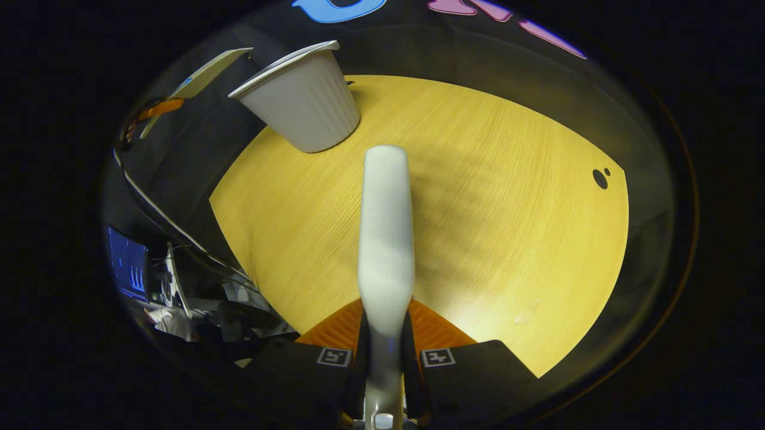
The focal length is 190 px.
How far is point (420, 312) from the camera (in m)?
0.110
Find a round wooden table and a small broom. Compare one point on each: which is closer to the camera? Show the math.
Round wooden table: at (490, 226), depth ≈ 22.9 cm
Small broom: at (386, 233), depth ≈ 10.5 cm
Depths: 10.5 < 22.9
Closer to the camera: small broom
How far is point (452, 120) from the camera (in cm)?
29.4
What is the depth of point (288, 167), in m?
0.353
